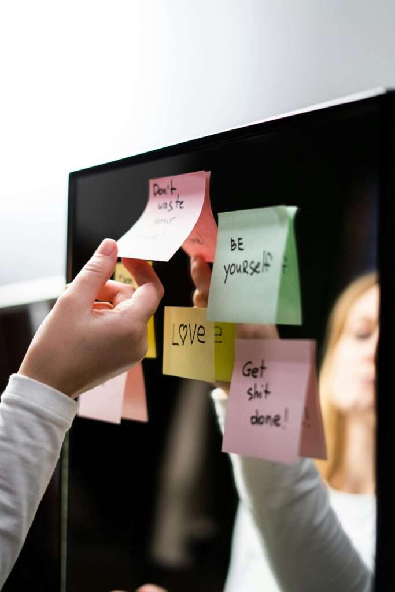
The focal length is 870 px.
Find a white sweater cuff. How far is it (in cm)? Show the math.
Position in the image: (41, 396)
Edges: (8, 381), (76, 411)
Apparent size = √((76 − 8)² + (411 − 381)²) = 74 px
Physical size ≈ 5.0 cm
Distance from the camera = focal length × physical size / apparent size = 870 × 5.0 / 74 = 58.8 cm
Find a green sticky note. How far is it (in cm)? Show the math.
Position in the image: (255, 268)
Edges: (252, 321), (259, 207)
Apparent size = √((259 − 252)² + (321 − 207)²) = 114 px
Physical size ≈ 7.7 cm
Distance from the camera = focal length × physical size / apparent size = 870 × 7.7 / 114 = 58.8 cm
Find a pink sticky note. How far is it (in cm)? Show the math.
Position in the image: (267, 398)
Edges: (257, 457), (277, 339)
Apparent size = √((277 − 257)² + (457 − 339)²) = 120 px
Physical size ≈ 7.9 cm
Distance from the camera = focal length × physical size / apparent size = 870 × 7.9 / 120 = 57.3 cm
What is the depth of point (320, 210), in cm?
57.6
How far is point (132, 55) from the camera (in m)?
0.771
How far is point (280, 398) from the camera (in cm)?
56.7
